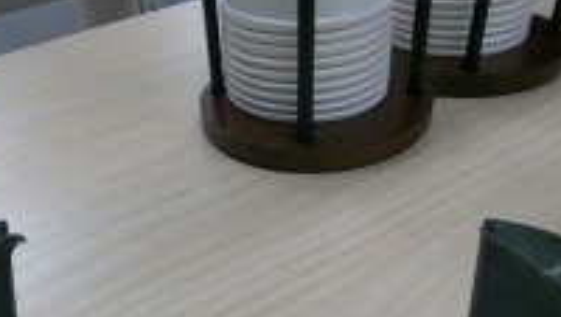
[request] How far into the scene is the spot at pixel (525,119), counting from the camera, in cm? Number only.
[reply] 28.6
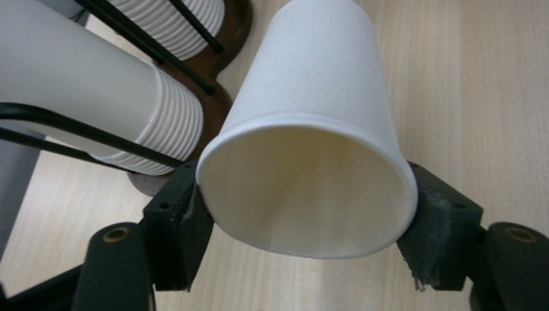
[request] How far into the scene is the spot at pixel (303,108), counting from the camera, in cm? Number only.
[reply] 5.5
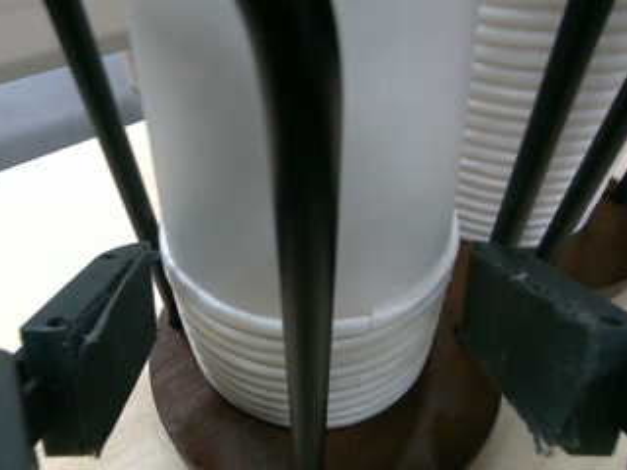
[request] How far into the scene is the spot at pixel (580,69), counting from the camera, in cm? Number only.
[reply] 7.7
